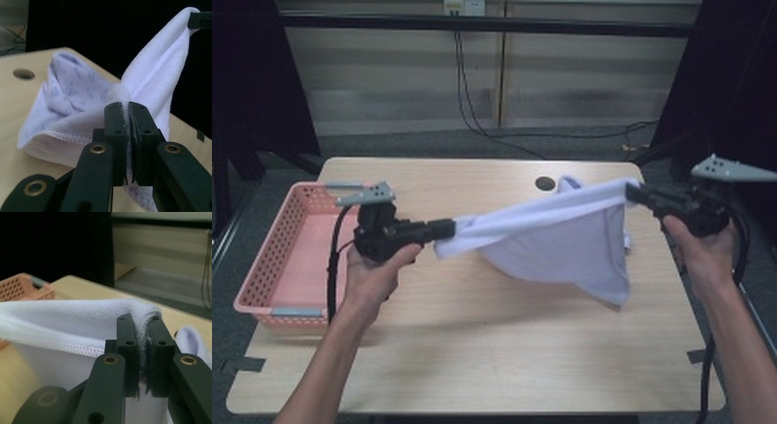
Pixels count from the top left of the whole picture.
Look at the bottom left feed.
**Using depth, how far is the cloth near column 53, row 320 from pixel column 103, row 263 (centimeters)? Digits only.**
142.3

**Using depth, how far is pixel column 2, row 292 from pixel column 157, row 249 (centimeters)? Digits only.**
127.7

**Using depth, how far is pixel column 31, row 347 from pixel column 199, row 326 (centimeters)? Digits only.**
41.9

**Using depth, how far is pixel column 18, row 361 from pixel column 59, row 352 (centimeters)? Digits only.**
38.0

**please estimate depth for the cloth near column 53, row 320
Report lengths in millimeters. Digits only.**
142

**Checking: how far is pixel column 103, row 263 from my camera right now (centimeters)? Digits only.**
150.0

